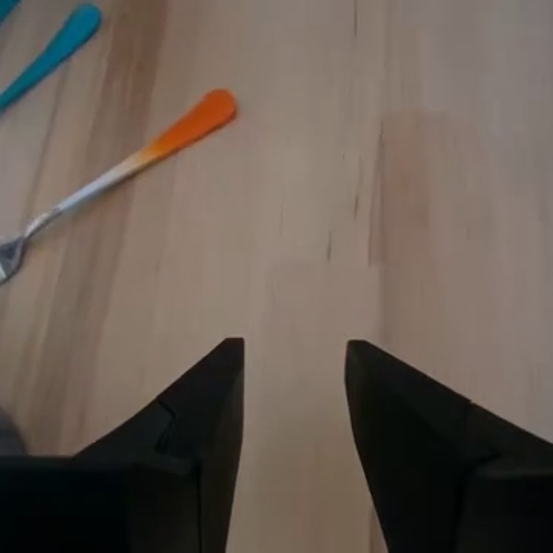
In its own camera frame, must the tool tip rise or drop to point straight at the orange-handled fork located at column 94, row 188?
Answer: up
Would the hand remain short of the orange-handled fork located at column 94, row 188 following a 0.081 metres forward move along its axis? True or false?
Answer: true
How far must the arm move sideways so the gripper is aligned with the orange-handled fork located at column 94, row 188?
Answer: 0.086 metres to the left
